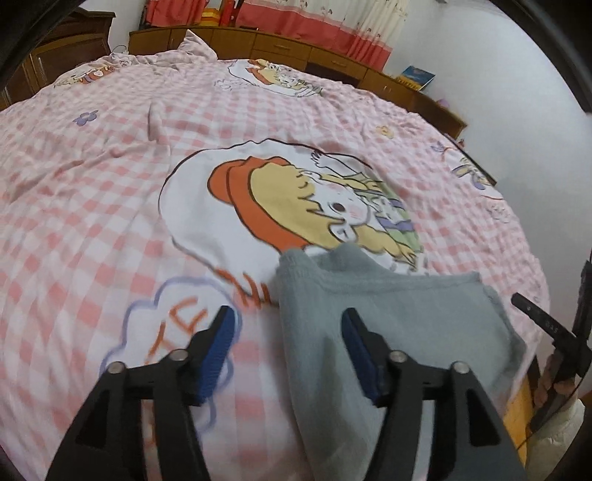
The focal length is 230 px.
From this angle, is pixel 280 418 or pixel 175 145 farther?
pixel 175 145

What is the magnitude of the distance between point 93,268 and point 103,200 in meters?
0.100

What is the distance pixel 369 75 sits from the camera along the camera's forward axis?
1.684 meters

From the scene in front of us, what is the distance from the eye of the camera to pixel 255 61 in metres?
0.811

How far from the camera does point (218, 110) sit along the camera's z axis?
32.4 cm

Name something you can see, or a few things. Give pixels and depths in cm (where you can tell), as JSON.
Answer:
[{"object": "pink checked bed cover", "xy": [110, 207], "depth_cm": 17.4}, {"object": "white wall", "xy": [518, 92]}, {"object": "grey pants", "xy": [392, 315], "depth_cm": 15.4}]

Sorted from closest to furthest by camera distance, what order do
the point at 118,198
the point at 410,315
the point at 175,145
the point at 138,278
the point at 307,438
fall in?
the point at 307,438 → the point at 138,278 → the point at 410,315 → the point at 118,198 → the point at 175,145

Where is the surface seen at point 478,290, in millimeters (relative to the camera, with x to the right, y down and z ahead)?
(245, 48, 208)

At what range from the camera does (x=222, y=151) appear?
0.924ft

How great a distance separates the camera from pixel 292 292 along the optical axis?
0.415 ft

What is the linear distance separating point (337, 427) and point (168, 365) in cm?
9.5

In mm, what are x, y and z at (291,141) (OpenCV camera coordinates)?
(7, -177, 330)

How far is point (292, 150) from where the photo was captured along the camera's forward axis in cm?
32.7

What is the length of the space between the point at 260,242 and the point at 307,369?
107 millimetres

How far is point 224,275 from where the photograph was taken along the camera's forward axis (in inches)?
6.02

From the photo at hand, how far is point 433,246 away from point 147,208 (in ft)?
1.198

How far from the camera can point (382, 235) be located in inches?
9.30
